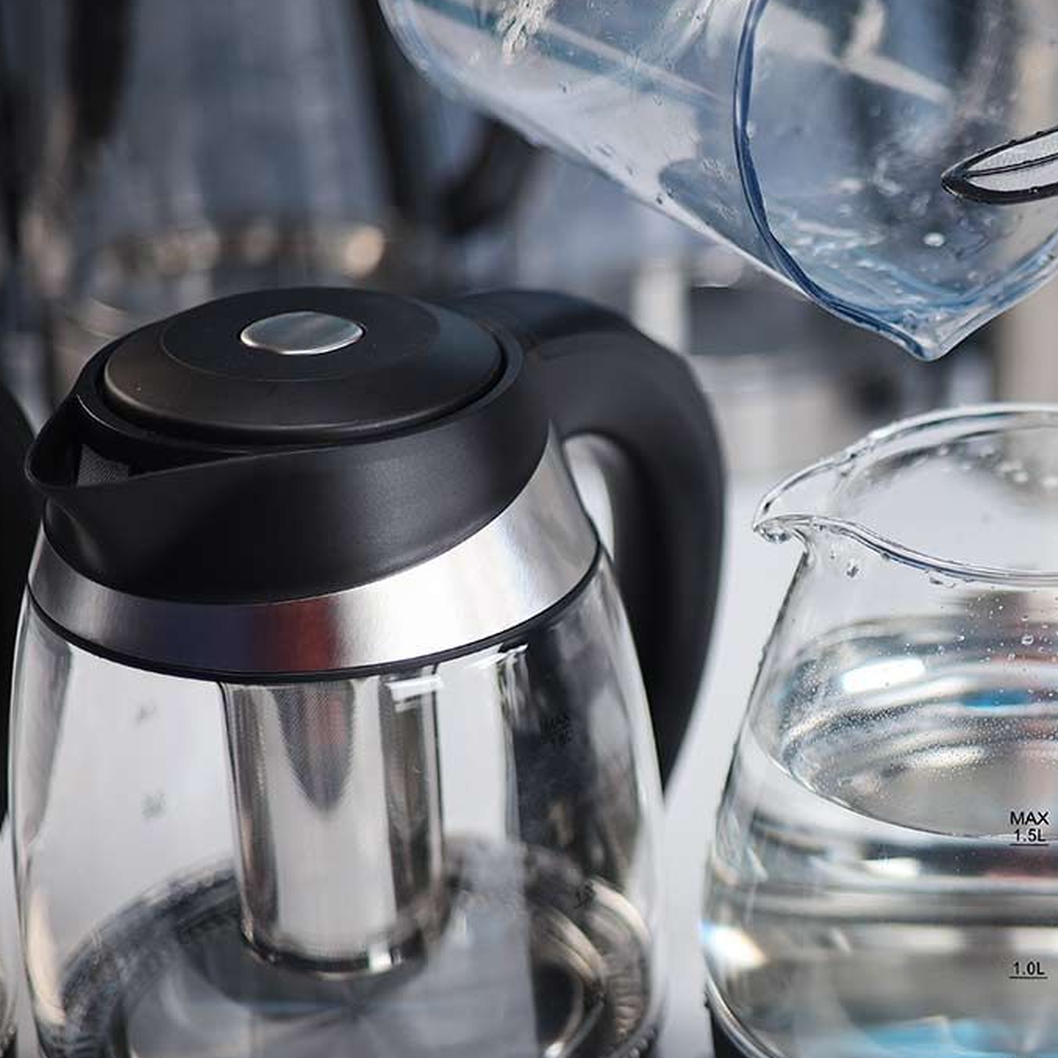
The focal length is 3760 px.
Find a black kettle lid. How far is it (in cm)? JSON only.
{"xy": [283, 446], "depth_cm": 79.9}
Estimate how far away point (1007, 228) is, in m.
0.905
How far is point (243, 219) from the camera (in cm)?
133.4
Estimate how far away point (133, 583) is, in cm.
81.0
